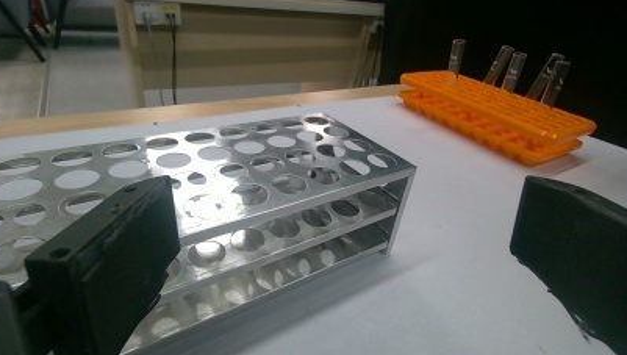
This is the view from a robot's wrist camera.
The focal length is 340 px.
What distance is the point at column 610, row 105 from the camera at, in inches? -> approx. 36.1in
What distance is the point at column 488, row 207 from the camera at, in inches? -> approx. 12.9in
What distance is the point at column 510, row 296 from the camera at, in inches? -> approx. 9.1in
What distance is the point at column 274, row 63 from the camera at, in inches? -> approx. 66.8in
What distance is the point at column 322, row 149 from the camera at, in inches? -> approx. 8.7in
